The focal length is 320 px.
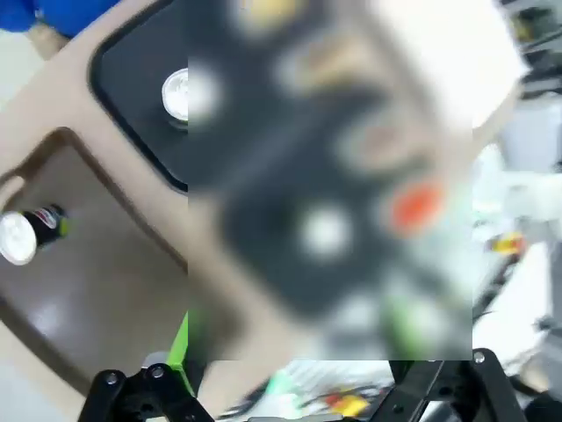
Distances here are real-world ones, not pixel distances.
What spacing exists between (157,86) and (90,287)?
0.289 m

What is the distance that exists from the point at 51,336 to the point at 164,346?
0.182 m

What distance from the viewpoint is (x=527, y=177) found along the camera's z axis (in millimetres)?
632

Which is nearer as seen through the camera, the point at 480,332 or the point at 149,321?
the point at 149,321

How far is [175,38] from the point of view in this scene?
0.368 metres

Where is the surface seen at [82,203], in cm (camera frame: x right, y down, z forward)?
(-26.2, -1.5, 36.3)

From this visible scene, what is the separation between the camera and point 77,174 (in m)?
0.356

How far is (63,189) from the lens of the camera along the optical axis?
0.352 meters

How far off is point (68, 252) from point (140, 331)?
0.152 m

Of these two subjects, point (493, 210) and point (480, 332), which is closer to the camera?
point (493, 210)

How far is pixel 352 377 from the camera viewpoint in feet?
2.476

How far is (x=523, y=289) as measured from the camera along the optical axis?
89.1 cm

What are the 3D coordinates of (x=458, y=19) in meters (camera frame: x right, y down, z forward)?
(0.344, -0.377, 0.464)

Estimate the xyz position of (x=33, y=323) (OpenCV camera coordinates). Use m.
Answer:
(-0.370, 0.163, 0.353)

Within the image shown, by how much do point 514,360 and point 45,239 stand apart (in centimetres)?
154.0

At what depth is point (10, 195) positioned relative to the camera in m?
0.324

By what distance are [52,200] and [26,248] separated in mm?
126

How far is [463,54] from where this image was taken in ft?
1.585

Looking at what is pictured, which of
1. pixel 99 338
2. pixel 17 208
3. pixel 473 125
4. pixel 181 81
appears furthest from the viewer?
pixel 473 125

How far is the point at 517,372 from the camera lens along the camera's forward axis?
1.012m

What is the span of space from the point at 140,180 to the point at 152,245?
0.287 ft

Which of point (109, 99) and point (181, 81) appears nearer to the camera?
point (181, 81)

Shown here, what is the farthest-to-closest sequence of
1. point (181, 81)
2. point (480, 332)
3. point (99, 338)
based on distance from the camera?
point (480, 332)
point (99, 338)
point (181, 81)
